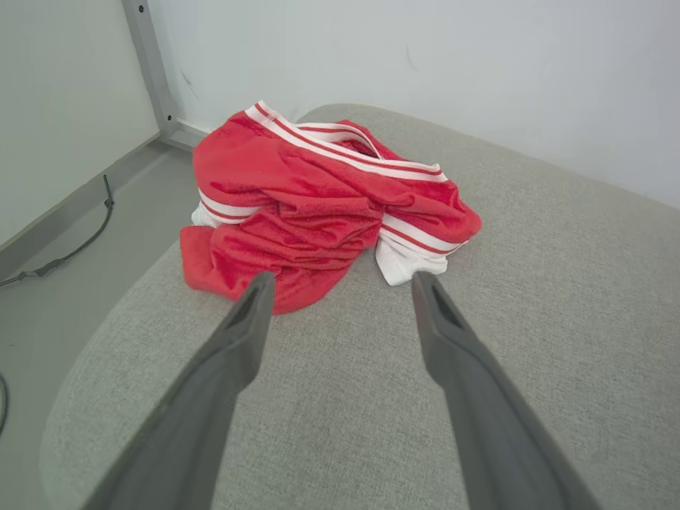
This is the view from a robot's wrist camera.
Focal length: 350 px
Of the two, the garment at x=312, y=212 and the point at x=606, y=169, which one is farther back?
Probably the point at x=606, y=169.
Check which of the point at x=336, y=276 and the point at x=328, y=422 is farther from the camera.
The point at x=336, y=276 is deeper.
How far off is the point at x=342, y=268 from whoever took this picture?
The camera is 0.266m from the point at x=342, y=268.
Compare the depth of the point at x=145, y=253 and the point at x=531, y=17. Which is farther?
The point at x=145, y=253 is more distant.
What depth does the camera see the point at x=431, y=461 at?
Somewhere near 0.205m.
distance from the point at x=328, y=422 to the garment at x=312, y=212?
approx 0.132m
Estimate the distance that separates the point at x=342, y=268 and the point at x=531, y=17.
Looks like 0.452m.
